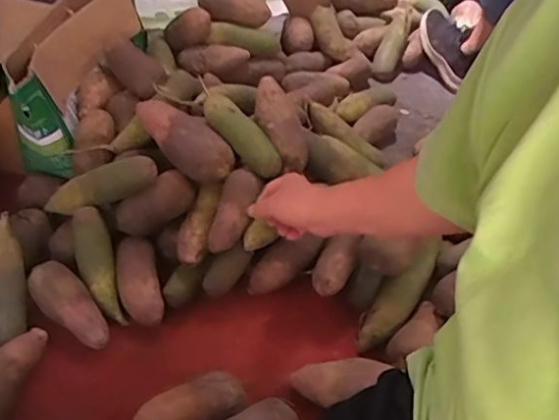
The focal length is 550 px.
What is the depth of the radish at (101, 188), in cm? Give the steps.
Endpoints: (44, 207), (156, 166)
True size ≈ 18.8 cm
Size in pixels = √((156 - 44)² + (207 - 166)²) = 119 px
Distance from the camera = focal length × true size / size in pixels = 550 × 18.8 / 119 = 86.9 cm
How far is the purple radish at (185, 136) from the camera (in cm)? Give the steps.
Endpoints: (146, 100), (222, 180)
True size ≈ 17.3 cm
Size in pixels = √((222 - 146)² + (180 - 100)²) = 110 px
Distance from the camera = focal length × true size / size in pixels = 550 × 17.3 / 110 = 86.5 cm
